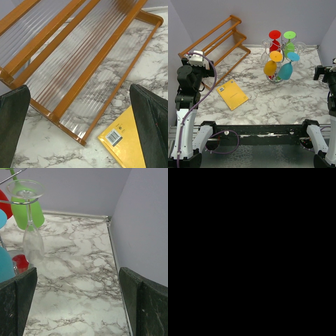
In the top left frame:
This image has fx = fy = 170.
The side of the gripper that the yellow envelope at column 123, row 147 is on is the right.
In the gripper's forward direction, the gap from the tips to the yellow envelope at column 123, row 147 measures 0.03 m.
